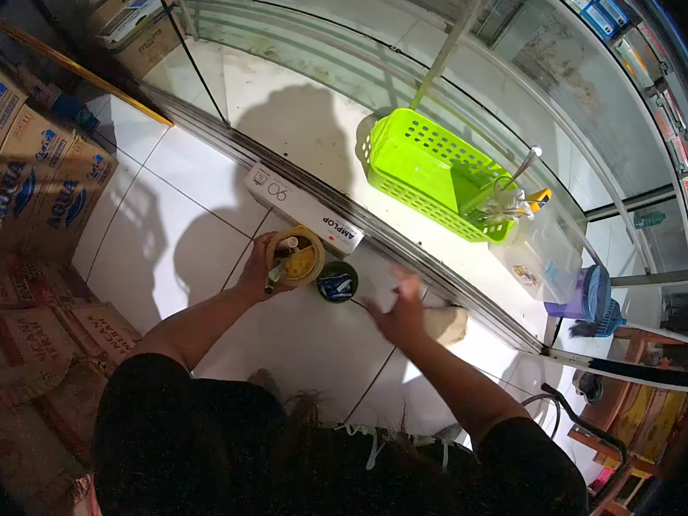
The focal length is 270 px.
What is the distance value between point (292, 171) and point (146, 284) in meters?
0.458

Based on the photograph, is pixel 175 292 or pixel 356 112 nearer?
pixel 356 112

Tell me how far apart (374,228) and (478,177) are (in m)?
0.233

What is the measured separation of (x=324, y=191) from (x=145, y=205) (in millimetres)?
482

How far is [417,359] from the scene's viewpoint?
14.33 inches

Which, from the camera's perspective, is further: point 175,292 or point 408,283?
point 175,292

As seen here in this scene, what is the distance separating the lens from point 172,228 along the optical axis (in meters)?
0.533

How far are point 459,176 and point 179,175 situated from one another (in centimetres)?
63.4

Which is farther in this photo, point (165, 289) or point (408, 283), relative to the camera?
point (165, 289)

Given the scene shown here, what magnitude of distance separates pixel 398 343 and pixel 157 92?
722mm

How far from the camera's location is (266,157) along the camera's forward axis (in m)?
0.443

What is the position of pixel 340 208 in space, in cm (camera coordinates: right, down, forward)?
(-0.5, -8.5, 45.0)

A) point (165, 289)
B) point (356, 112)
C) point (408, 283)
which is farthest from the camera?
point (165, 289)

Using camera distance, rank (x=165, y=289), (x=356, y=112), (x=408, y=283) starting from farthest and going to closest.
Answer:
(x=165, y=289) > (x=356, y=112) > (x=408, y=283)

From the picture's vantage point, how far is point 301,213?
18.01 inches

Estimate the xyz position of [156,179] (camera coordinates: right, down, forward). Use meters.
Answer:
(-0.478, -0.198, 0.528)

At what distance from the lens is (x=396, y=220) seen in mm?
461

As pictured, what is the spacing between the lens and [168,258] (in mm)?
527

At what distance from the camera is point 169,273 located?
522mm

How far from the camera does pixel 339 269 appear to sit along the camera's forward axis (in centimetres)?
50.5

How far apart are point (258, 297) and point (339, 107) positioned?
38.6cm

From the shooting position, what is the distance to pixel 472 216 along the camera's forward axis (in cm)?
44.4

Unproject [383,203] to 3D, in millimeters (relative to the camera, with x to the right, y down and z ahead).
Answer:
(70, -96, 455)
